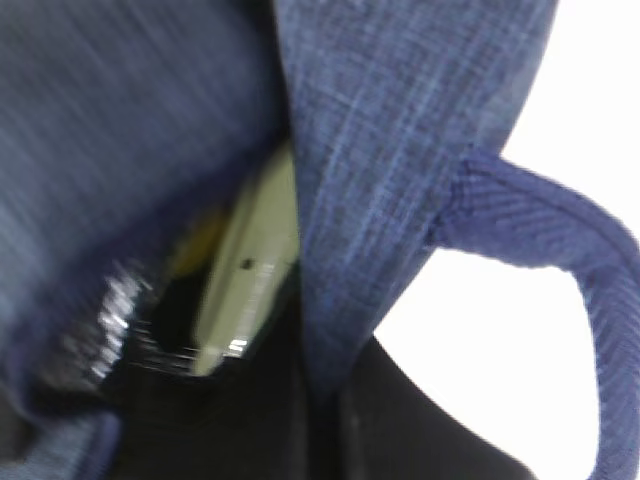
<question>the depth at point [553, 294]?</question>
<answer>Maybe 27.4 centimetres.</answer>
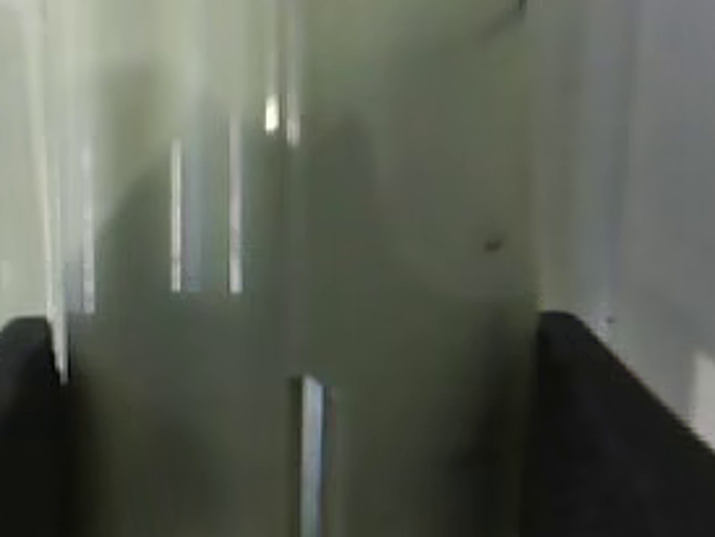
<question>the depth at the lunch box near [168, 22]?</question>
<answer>Maybe 9.5 centimetres.</answer>
